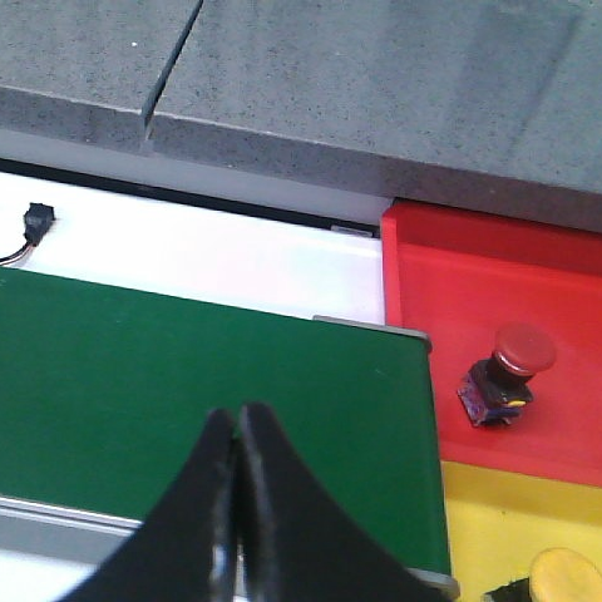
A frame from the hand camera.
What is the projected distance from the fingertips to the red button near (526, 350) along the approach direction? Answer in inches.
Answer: 10.2 in
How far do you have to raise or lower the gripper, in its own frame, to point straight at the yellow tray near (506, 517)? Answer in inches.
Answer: down by 8.1 in
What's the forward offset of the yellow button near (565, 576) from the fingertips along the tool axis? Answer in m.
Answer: 0.134 m
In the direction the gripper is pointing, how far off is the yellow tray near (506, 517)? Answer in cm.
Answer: 22.3 cm
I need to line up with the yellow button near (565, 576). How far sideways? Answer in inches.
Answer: right by 6.1 in
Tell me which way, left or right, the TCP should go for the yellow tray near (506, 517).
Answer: right
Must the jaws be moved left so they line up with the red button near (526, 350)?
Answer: no
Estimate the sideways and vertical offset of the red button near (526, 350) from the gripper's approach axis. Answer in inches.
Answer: right by 7.1 in, down by 4.2 in
